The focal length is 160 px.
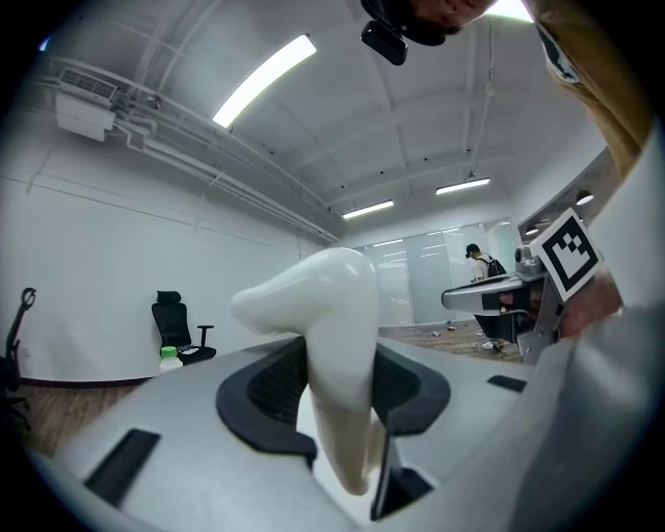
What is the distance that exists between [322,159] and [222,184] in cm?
204.9

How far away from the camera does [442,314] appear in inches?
135.92

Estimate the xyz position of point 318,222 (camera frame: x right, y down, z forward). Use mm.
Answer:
(-369, -1223, 4522)

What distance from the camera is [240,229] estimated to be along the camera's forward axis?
2.564 meters

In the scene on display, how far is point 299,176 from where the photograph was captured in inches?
131.37

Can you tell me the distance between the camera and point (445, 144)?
2.412 meters

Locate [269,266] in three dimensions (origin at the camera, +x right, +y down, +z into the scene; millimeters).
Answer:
(-1247, 47, 3060)

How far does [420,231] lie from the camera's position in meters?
3.941

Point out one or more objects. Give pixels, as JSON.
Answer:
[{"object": "dish", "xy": [334, 334]}]

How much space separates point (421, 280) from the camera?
12.546 feet

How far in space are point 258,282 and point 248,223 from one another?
3.687ft

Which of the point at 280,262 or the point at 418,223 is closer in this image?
the point at 280,262

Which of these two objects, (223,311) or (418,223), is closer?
(223,311)

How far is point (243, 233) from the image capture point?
2609 millimetres

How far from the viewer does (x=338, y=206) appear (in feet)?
14.822

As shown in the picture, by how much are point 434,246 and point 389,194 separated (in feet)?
6.296

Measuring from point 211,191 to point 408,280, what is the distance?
4801 mm

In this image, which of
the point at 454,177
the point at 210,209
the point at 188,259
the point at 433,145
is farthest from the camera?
the point at 454,177
